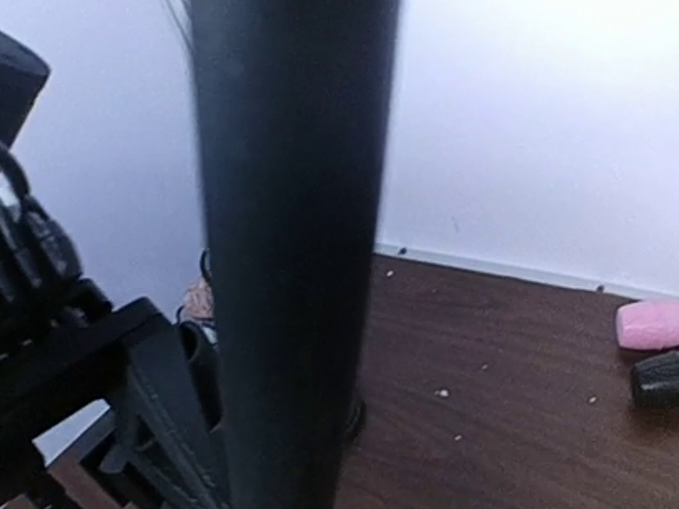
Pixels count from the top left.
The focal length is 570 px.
**Question:** Is pixel x=581, y=7 less than 10 inches away from where the picture was taken? Yes or no?
**Answer:** no

**Question:** How much distance separates the camera from pixel x=133, y=25, in inches? Just the number.
**Answer:** 26.3

**Question:** What's the camera's distance to pixel x=145, y=458, in inches? Just the number.
**Answer:** 7.0

**Question:** Say whether pixel x=102, y=376 is located less than 3 inches from the camera that shot this. Yes or no?
**Answer:** no

**Question:** Depth estimate for pixel x=473, y=2, please. Use inches. Just the number.
**Answer:** 19.1

**Question:** I'm trying to tell which is farther from the camera, pixel x=561, y=345 or pixel x=207, y=489.
**Answer:** pixel x=561, y=345

